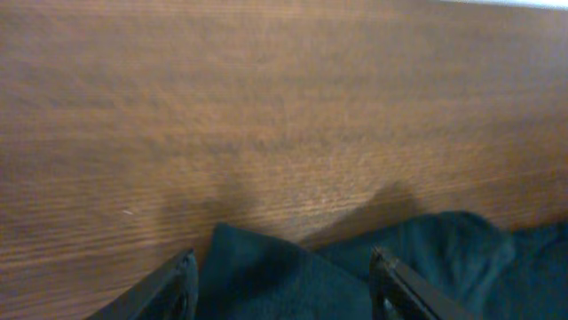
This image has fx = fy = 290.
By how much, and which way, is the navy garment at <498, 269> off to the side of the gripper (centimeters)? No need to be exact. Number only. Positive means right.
+12
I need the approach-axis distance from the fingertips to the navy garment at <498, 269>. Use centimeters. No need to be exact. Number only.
4
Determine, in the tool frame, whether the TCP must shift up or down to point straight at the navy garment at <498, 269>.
down
